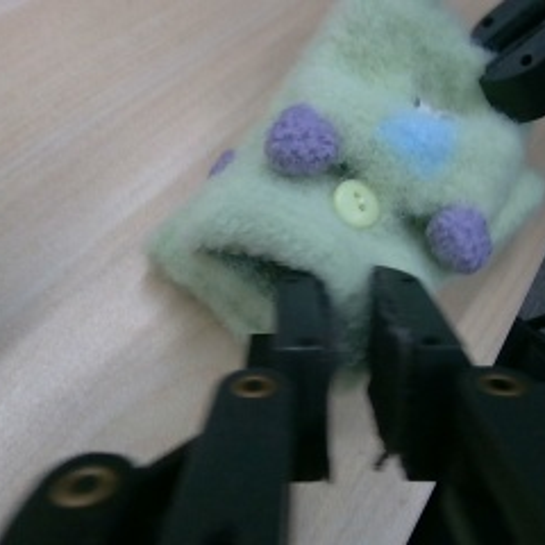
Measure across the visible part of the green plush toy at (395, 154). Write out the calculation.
Real size ≈ 9.8 cm
Opposite edges: (242, 335), (483, 51)
Size in the image = √((483 - 242)² + (335 - 51)²) = 372 px
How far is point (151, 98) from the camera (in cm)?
15.9
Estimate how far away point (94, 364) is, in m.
0.12
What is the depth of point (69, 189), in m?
0.14
